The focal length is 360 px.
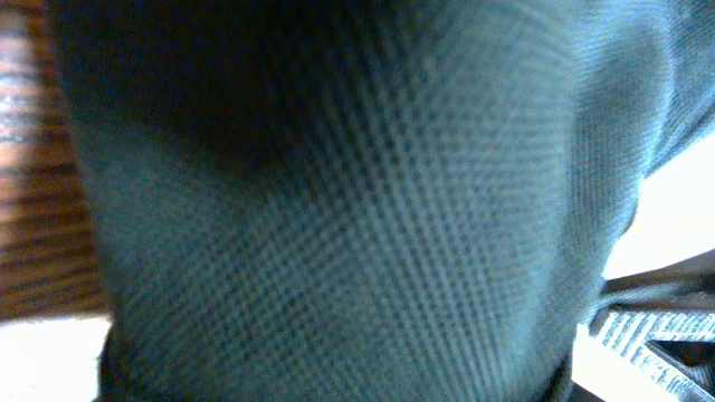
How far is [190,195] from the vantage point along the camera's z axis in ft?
0.202

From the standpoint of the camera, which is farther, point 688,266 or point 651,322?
point 688,266

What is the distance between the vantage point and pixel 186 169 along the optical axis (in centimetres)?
6.1

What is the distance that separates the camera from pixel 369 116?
0.052 metres

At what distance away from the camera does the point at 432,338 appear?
6.6cm

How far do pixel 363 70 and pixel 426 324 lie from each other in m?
0.044

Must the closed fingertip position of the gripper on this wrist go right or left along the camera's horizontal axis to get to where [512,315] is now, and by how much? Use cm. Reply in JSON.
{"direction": "right", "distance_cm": 3.3}

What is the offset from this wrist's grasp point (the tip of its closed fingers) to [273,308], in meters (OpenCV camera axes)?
(-0.013, -0.016, -0.034)

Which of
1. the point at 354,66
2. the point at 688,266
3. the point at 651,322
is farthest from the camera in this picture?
the point at 688,266

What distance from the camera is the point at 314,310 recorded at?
2.43 inches

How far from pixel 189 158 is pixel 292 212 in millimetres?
20

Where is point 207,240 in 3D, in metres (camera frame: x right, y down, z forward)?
(-0.026, 0.007, 0.061)

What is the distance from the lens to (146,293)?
0.065 m

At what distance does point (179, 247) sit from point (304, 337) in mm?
27

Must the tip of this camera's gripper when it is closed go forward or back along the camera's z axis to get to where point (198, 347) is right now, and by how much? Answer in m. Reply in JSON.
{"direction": "back", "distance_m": 0.033}

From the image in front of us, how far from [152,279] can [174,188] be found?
0.018 meters

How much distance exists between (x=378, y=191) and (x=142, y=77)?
42 mm

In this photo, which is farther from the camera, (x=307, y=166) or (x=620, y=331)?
(x=620, y=331)

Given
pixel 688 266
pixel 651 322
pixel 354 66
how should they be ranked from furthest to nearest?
pixel 688 266, pixel 651 322, pixel 354 66

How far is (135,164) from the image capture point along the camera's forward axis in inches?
2.45

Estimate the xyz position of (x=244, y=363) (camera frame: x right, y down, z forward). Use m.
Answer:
(-0.020, 0.028, 0.063)

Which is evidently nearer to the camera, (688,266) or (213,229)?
(213,229)

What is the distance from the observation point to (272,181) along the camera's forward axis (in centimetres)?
5.7

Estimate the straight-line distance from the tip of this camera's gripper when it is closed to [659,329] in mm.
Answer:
98

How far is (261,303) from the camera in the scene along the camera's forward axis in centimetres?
6.1

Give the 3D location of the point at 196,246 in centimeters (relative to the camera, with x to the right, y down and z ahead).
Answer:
(-2.8, 0.8, 6.2)
